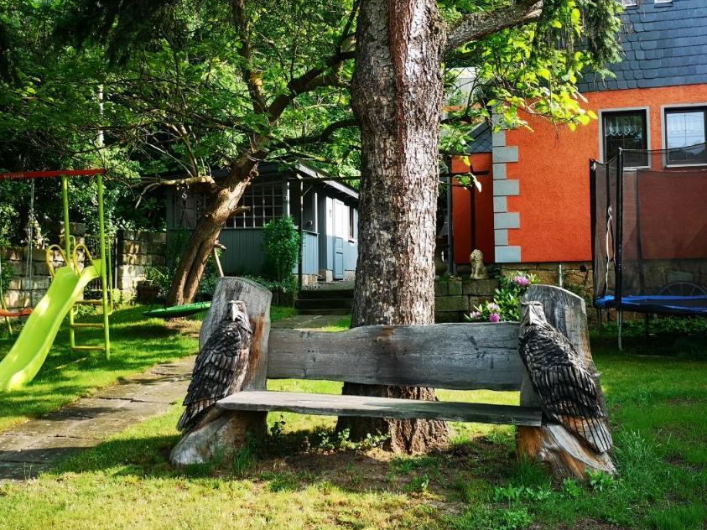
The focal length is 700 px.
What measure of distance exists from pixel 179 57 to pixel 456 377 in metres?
5.65

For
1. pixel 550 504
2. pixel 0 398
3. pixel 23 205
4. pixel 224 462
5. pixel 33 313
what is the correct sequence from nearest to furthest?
pixel 550 504, pixel 224 462, pixel 0 398, pixel 33 313, pixel 23 205

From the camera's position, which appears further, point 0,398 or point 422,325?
point 0,398

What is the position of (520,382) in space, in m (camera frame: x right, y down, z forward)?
(1.00, 0.71, 4.20)

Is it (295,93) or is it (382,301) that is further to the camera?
(295,93)

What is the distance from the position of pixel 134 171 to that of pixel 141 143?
4389 millimetres

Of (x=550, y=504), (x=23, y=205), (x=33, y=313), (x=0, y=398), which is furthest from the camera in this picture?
(x=23, y=205)

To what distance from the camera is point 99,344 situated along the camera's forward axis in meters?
9.86

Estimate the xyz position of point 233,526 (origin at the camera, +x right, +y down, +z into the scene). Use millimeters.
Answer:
(-567, 1239, 3413)

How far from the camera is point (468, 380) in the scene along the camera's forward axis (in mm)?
4313

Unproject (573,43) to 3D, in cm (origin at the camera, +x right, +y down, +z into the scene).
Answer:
(261, -263, 810)

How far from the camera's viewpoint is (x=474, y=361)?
4.31 metres

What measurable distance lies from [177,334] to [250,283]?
7201mm

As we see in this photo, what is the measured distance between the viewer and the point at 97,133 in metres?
11.6

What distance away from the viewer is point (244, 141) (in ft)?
37.4

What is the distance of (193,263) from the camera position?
11.9m

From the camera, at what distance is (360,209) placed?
474cm

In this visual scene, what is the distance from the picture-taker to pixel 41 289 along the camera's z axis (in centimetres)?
1358

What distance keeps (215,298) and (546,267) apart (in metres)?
8.07

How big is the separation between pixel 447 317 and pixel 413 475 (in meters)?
7.24

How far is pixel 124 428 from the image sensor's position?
223 inches

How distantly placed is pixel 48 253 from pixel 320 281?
11.9 m

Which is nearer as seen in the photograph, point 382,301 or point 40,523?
point 40,523
